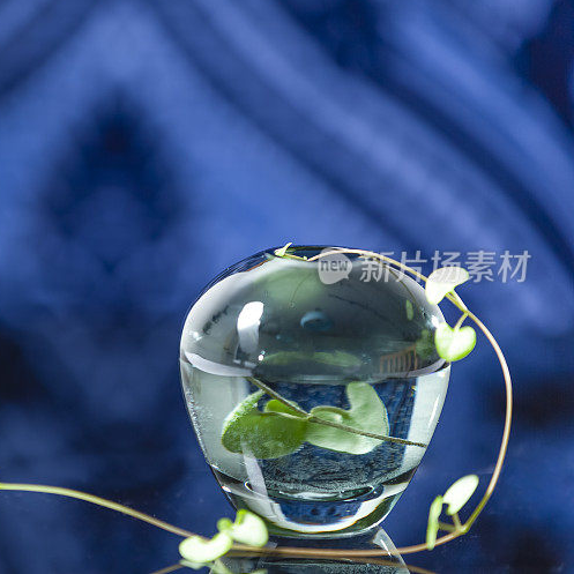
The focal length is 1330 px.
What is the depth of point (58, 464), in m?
0.574
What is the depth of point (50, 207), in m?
0.638
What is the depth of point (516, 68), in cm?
63.7
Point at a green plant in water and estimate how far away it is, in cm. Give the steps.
Location: (308, 424)
Opposite edges: (223, 429), (424, 445)
Apparent span = sqrt((424 - 223)**2 + (445 - 429)**2) = 202 px
Physical span ~ 6.8 cm
Distance = focal length * physical span / apparent span = 1330 * 6.8 / 202 = 44.8 cm
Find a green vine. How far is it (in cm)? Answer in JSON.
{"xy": [322, 433], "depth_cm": 44.9}
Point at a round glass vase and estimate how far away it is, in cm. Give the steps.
Location: (313, 387)
Opposite edges: (297, 246), (332, 535)
Apparent span = sqrt((332 - 297)**2 + (535 - 246)**2) = 291 px
Physical span ~ 10.1 cm
Distance = focal length * physical span / apparent span = 1330 * 10.1 / 291 = 46.2 cm
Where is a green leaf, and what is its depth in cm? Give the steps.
Location: (351, 418)
Opposite edges: (311, 442), (384, 403)
Apparent span = sqrt((384 - 311)**2 + (442 - 403)**2) = 83 px
Physical span ~ 2.8 cm
Distance = focal length * physical span / apparent span = 1330 * 2.8 / 83 = 44.9 cm
